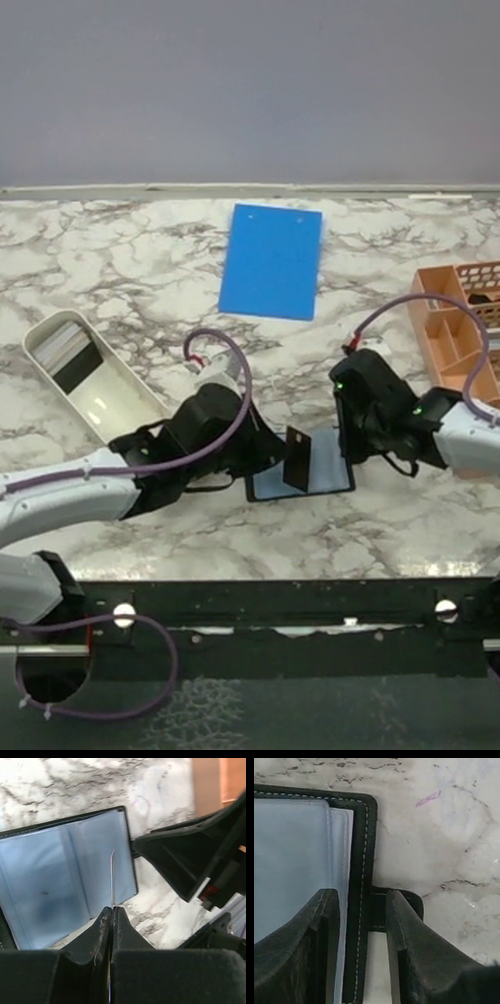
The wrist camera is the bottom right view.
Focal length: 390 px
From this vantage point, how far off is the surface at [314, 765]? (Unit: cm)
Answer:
Approximately 15.7 centimetres.
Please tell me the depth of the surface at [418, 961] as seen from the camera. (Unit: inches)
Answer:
3.2 inches.
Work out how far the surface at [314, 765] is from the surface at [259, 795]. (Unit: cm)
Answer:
About 2.6 centimetres apart.
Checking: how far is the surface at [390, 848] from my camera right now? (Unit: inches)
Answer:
Roughly 6.6 inches from the viewpoint.
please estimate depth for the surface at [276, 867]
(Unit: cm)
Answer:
It's roughly 16.7 centimetres from the lens.
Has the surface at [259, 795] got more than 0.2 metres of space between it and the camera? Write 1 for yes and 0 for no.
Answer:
0
